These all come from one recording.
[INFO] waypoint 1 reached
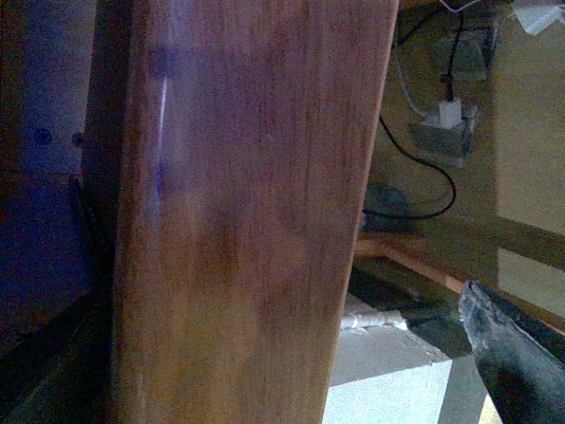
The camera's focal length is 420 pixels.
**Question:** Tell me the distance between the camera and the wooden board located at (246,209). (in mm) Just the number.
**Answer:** 75

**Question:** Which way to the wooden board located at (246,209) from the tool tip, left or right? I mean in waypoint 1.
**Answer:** left

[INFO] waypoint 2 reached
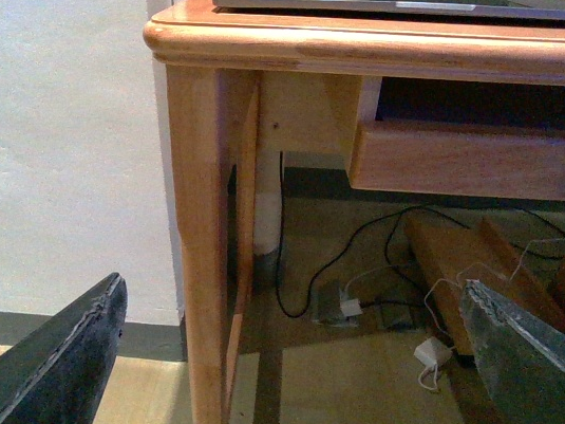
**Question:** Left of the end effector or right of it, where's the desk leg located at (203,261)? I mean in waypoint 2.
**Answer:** left

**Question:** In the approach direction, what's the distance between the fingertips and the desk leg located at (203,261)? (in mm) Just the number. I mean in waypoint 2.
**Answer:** 225

